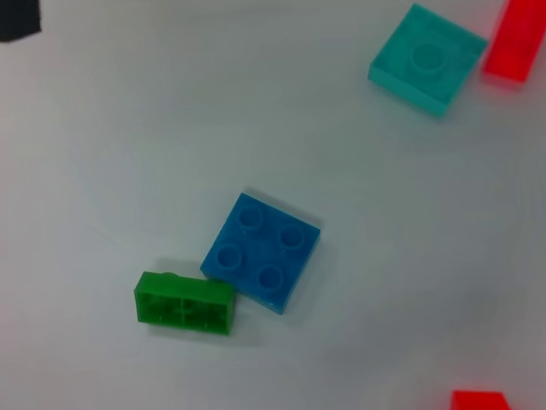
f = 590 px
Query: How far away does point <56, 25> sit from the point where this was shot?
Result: The depth of point <56, 25> is 23.9 centimetres.
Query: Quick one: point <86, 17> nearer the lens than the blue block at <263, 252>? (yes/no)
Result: no
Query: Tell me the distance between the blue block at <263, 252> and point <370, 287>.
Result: distance from the blue block at <263, 252> to point <370, 287> is roughly 3.9 centimetres
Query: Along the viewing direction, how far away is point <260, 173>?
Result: From the lens, point <260, 173> is about 21.6 centimetres away.
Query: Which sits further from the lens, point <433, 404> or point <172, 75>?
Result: Of point <172, 75> and point <433, 404>, the more distant from the viewpoint is point <172, 75>.
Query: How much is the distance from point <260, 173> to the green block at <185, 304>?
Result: The actual distance between point <260, 173> and the green block at <185, 304> is close to 5.6 centimetres.
